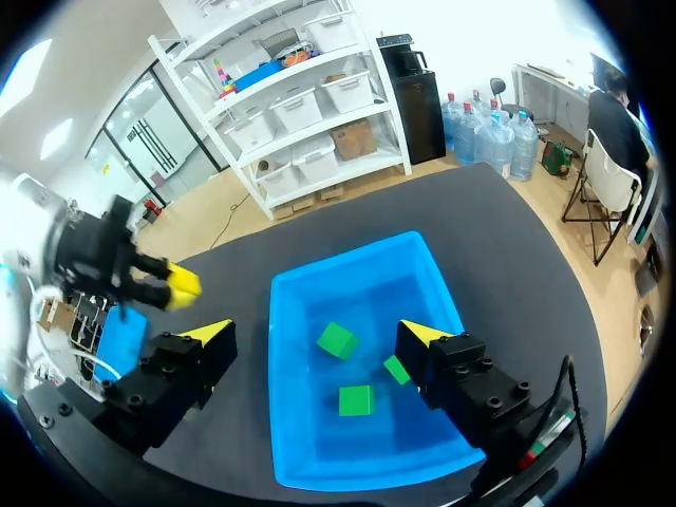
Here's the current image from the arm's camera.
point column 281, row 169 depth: 55.5 inches
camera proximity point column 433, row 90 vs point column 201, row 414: Point column 201, row 414
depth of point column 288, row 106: 44.2 inches
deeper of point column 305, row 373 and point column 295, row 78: Point column 295, row 78
